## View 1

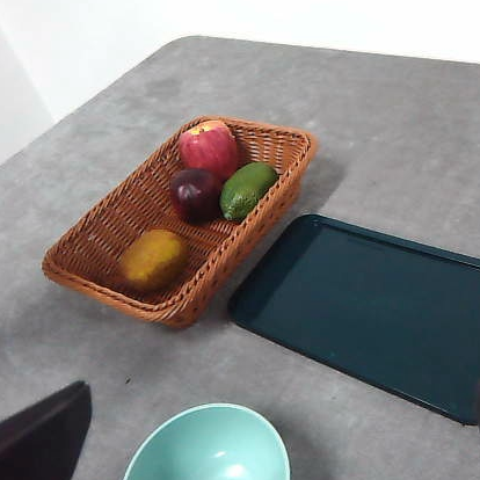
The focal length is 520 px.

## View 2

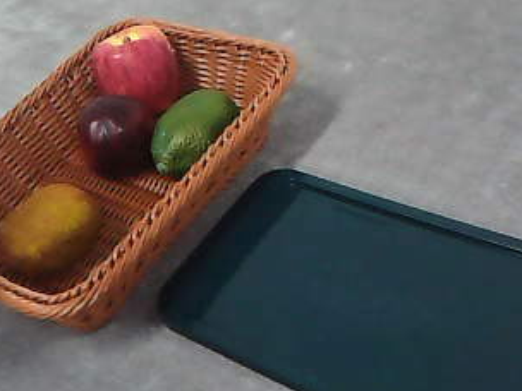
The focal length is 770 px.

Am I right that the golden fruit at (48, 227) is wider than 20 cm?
no
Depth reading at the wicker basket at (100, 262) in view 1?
59.0 cm
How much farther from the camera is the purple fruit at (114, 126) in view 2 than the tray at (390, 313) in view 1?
9.1 cm
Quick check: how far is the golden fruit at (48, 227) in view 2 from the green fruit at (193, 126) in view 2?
12.8 cm
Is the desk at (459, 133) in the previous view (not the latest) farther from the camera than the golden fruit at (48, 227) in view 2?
yes
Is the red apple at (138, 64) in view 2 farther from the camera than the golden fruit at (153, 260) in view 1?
yes
